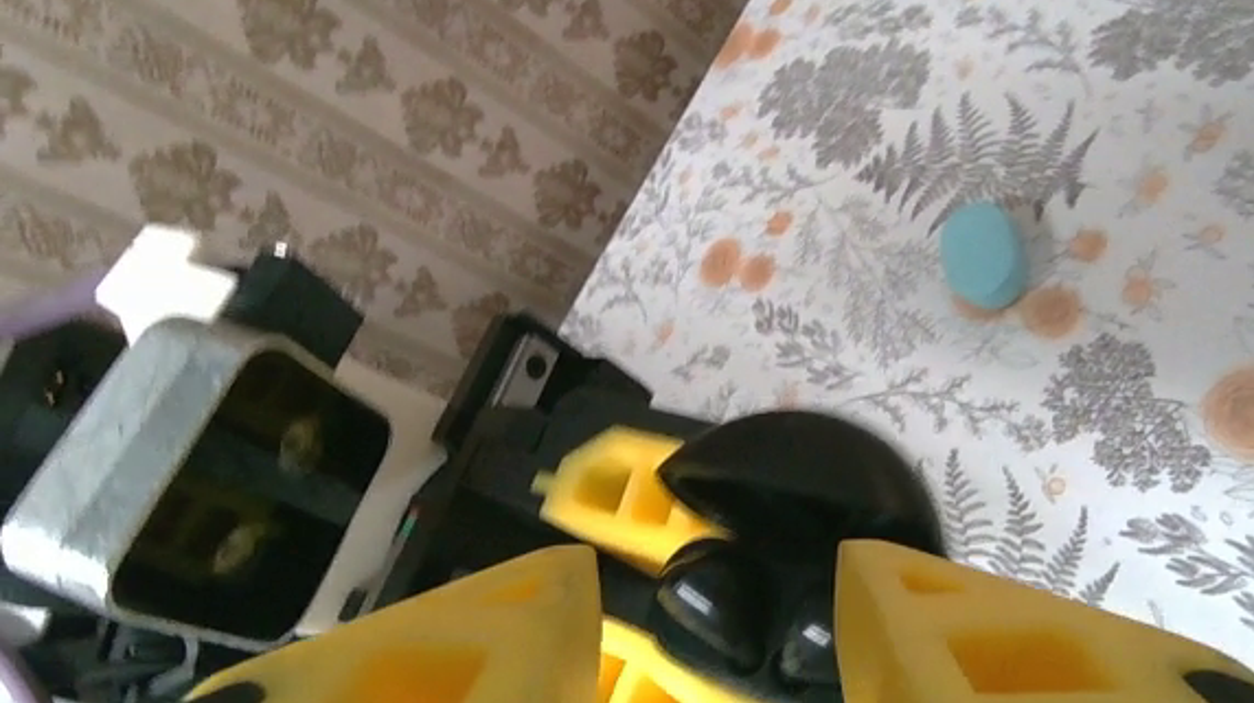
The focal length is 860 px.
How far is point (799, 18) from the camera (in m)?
0.702
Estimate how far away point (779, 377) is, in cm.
55.0
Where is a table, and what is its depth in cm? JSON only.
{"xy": [1228, 60], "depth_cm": 43.7}
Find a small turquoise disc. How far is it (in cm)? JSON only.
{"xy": [983, 257], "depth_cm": 45.6}
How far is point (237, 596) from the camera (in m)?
0.130
